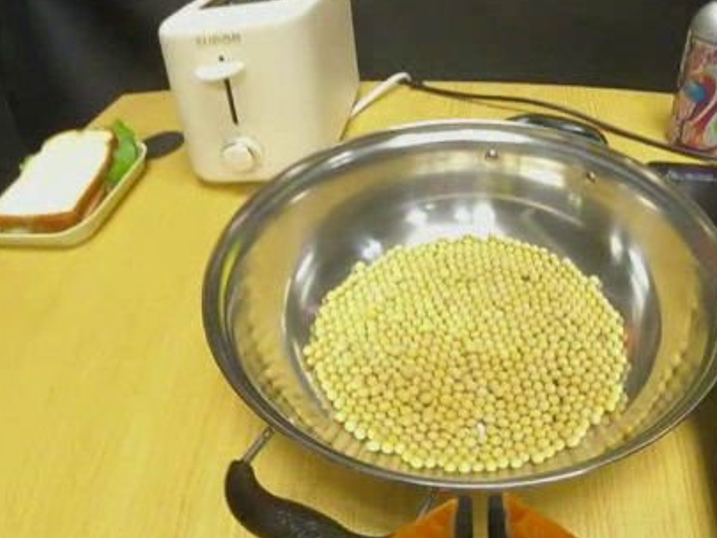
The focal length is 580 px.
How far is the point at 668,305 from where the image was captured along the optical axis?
0.27m

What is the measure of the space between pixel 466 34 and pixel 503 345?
510mm

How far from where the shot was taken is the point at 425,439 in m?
0.25

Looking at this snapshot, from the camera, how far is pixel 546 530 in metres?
0.12

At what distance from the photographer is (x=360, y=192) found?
0.34 metres

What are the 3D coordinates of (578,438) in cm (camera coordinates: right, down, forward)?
(9.8, 9.0, 23.7)

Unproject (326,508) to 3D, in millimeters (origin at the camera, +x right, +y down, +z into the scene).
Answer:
(-20, 125, 242)

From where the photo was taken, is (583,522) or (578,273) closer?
(583,522)

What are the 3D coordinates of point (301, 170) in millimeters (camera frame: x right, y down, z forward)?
(-35, -65, 329)

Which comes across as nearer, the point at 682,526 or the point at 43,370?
the point at 682,526

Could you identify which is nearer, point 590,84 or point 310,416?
point 310,416

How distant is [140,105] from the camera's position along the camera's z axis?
61.2 centimetres

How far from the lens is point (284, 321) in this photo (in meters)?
0.31

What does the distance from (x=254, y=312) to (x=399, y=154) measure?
0.14m

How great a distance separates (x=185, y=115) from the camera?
415 millimetres

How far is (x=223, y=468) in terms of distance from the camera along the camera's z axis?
26.6 cm

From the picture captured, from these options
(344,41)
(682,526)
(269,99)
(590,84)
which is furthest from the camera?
(590,84)

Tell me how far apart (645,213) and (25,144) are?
82.6 cm

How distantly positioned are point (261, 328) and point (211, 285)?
0.122ft

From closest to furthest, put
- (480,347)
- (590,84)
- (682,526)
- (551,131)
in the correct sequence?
(682,526) → (480,347) → (551,131) → (590,84)

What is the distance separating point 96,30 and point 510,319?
0.70 meters

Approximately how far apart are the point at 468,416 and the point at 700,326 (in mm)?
123

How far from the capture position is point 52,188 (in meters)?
0.42
